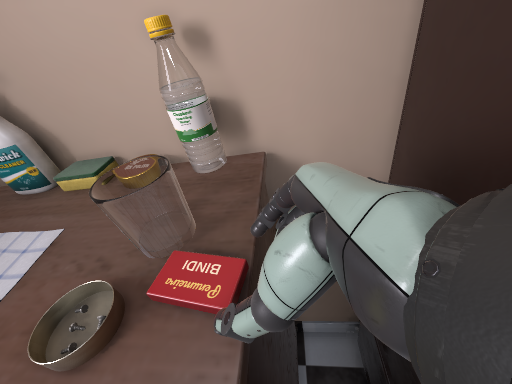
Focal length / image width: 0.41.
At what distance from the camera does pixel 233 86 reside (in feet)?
1.174

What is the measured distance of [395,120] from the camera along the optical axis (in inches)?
14.53

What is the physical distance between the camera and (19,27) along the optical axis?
0.333 meters

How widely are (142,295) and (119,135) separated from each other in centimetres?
33.1

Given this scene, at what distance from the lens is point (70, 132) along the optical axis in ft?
1.428

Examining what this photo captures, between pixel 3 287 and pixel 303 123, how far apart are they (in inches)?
18.07

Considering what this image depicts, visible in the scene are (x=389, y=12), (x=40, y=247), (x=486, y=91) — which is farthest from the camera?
(x=40, y=247)

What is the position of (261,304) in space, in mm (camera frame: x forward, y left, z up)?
(102, -2, -51)

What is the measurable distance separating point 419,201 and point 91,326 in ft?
0.884

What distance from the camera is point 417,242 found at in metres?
0.054

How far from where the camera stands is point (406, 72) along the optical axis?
0.326m

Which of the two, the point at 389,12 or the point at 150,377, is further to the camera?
the point at 389,12

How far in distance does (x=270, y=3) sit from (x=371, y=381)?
969mm

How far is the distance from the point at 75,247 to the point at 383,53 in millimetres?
496

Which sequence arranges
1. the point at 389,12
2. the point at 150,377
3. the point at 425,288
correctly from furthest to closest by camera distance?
1. the point at 389,12
2. the point at 150,377
3. the point at 425,288

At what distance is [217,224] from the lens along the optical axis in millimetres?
282

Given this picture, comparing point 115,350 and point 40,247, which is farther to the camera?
point 40,247

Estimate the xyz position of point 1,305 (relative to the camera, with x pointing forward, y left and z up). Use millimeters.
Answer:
(247, 279, -124)

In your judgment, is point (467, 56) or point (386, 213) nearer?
point (386, 213)

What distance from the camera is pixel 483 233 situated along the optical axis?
0.039 meters

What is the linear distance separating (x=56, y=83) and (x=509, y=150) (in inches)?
23.13

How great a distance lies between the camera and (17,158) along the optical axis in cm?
40.8

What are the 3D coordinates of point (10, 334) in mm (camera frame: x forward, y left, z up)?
(217, 236, -137)
